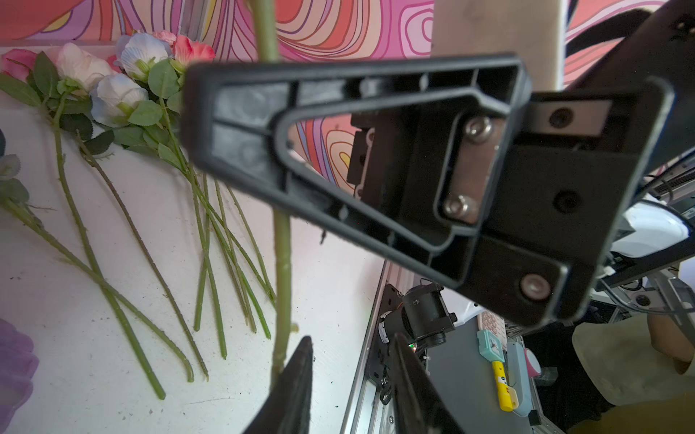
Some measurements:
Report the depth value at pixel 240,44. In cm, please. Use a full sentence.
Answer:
Measured from the camera, pixel 240,44 is 61.6 centimetres away.
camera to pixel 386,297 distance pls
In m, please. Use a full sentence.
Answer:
The camera is separated from pixel 386,297 by 0.525 metres.
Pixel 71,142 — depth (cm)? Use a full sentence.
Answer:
The estimated depth of pixel 71,142 from the camera is 33.9 centimetres.
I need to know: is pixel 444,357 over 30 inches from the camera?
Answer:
Nope
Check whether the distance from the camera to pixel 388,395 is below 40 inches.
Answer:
Yep
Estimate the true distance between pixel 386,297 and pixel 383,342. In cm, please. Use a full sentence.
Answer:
Pixel 386,297 and pixel 383,342 sit about 9.2 centimetres from each other.
